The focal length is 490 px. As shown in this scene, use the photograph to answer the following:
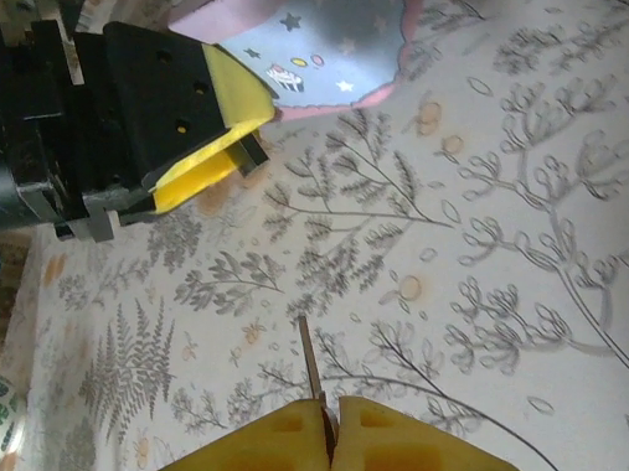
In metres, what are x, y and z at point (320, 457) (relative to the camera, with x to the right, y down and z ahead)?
(0.001, 0.032, 0.069)

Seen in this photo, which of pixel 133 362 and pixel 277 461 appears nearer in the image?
pixel 277 461

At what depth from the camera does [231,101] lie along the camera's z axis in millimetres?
186

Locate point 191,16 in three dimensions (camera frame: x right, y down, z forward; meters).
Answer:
(-0.042, -0.075, 0.166)

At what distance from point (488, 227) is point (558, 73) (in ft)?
0.177

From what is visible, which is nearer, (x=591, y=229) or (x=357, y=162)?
(x=591, y=229)

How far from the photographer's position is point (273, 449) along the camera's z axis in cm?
7.2

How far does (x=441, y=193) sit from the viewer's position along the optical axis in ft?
0.578

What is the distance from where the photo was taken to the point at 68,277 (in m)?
0.501

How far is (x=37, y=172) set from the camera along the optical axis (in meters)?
0.147

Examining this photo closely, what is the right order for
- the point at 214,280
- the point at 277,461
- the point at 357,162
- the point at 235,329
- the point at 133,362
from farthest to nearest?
the point at 133,362 > the point at 214,280 > the point at 235,329 > the point at 357,162 > the point at 277,461

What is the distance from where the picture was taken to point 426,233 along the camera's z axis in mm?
176

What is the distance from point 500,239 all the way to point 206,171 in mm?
135

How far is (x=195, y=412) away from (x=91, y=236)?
113 mm

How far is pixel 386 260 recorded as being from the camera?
0.187 m

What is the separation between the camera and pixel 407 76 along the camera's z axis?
0.673ft

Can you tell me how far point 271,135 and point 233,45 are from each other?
0.099 m
